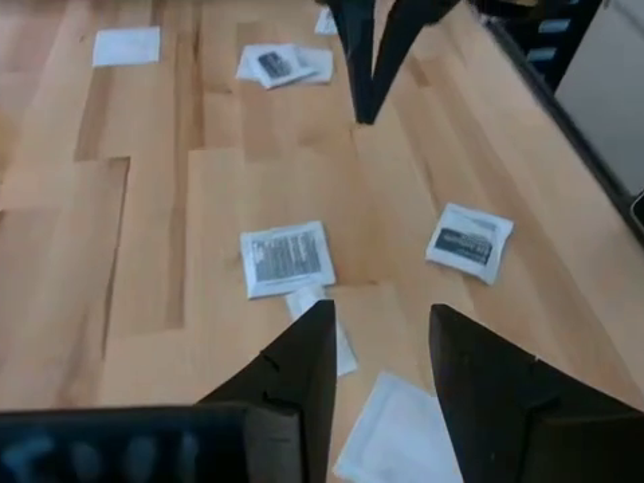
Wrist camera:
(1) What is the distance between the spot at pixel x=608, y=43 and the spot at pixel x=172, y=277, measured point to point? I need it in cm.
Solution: 191.0 centimeters.
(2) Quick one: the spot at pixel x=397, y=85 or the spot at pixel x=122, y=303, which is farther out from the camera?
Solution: The spot at pixel x=397, y=85.
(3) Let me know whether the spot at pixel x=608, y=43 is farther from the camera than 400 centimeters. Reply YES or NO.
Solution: NO.
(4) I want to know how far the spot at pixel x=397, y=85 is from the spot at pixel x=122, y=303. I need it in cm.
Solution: 29.9 centimeters.
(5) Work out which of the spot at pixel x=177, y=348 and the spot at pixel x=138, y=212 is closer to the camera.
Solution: The spot at pixel x=177, y=348.
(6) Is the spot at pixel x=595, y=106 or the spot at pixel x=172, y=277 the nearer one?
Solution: The spot at pixel x=172, y=277.
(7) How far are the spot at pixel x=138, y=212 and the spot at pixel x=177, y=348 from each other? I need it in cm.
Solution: 11.1 centimeters.
